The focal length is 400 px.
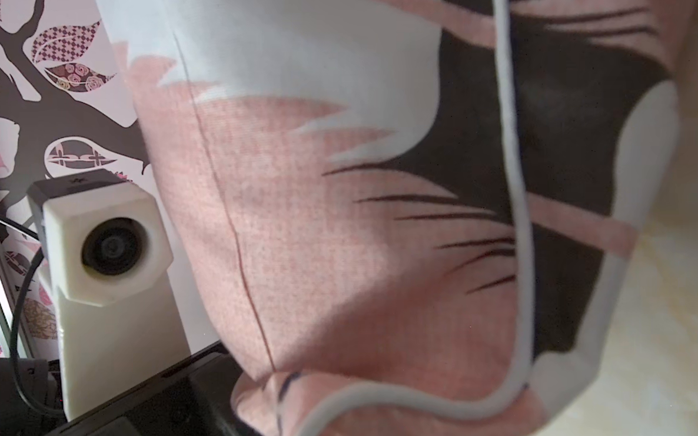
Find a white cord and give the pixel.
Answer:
(521, 206)

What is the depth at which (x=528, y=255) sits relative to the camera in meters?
0.091

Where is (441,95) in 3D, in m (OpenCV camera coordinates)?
(0.019, -0.024, 0.090)

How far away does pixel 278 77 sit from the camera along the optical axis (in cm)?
8.1

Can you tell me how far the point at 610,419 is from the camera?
0.463ft

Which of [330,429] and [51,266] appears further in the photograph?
[51,266]

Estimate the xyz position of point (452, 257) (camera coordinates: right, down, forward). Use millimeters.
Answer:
(22, 8, 89)

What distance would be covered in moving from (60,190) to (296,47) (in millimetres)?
99

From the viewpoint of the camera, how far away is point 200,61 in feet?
0.267

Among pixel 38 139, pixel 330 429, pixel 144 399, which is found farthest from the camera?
pixel 38 139

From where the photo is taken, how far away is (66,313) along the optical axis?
12.7 centimetres

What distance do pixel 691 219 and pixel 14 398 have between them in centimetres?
26.0

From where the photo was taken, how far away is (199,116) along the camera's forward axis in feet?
0.278

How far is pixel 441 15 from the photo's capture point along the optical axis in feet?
0.297

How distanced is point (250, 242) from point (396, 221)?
33 millimetres

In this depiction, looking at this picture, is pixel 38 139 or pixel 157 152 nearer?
pixel 157 152

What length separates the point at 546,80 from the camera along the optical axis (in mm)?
91

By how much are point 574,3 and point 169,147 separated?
0.093m
